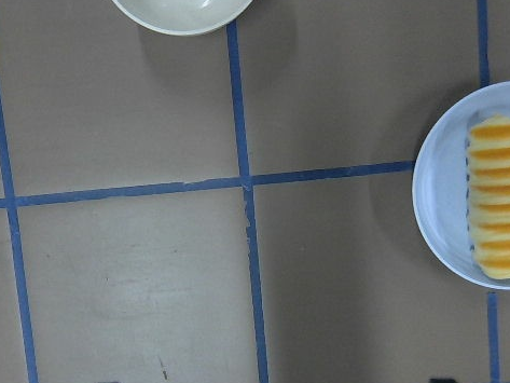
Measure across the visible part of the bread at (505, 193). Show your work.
Actual size ≈ 15.1 cm
Opposite edges: (504, 116), (508, 277)
Size in pixels = √((508 − 504)² + (277 − 116)²) = 161 px
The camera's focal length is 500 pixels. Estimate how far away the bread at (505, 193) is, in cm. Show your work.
Distance = focal length × actual size ÷ size in pixels = 500 × 15.1 ÷ 161 = 46.9 cm
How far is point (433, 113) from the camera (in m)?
0.497
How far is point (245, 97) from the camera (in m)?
0.496
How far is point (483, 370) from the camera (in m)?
0.522
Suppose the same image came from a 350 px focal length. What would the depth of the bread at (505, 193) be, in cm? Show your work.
Distance = focal length × actual size ÷ size in pixels = 350 × 15.1 ÷ 161 = 32.8 cm
